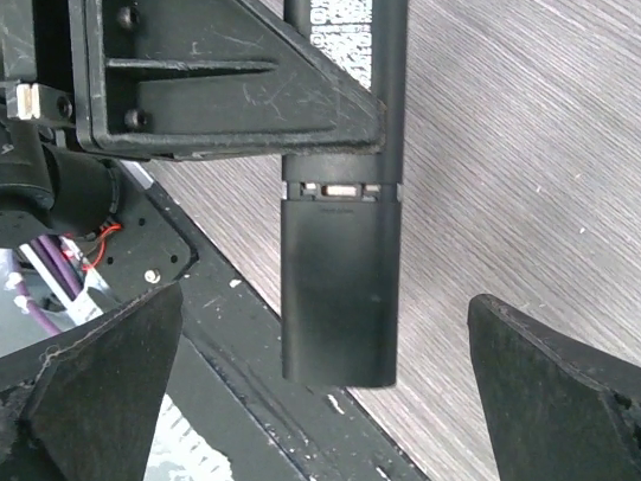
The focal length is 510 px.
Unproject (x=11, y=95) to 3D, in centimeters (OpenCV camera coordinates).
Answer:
(-8.3, -3.9, 13.9)

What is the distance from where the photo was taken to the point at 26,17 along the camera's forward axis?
5.52 inches

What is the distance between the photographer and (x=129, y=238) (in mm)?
387

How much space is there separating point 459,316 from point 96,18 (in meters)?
0.252

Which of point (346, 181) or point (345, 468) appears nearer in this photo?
point (346, 181)

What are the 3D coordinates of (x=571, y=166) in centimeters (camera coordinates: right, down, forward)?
(14.9, -4.4, 30.0)

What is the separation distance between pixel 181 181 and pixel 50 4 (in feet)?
0.799

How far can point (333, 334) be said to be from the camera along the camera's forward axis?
16.7 cm

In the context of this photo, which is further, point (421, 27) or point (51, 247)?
point (51, 247)

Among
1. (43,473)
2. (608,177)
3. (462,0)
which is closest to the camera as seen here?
(43,473)

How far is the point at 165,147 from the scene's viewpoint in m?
0.152

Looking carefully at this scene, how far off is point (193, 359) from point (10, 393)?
30.3 cm

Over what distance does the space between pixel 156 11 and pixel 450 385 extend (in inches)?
10.21

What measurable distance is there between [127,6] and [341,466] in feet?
0.952

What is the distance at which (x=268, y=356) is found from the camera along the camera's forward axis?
0.353 meters

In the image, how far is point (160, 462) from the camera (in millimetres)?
373

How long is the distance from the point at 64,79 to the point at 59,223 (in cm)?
22.2

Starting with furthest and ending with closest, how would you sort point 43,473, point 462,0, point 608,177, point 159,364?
1. point 462,0
2. point 608,177
3. point 159,364
4. point 43,473

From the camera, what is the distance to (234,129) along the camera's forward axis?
154mm

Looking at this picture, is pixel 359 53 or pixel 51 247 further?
pixel 51 247

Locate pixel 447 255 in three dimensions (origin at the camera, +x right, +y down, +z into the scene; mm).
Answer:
(80, 9, 320)

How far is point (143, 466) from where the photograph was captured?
126 millimetres

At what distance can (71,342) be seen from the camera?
10.0 cm
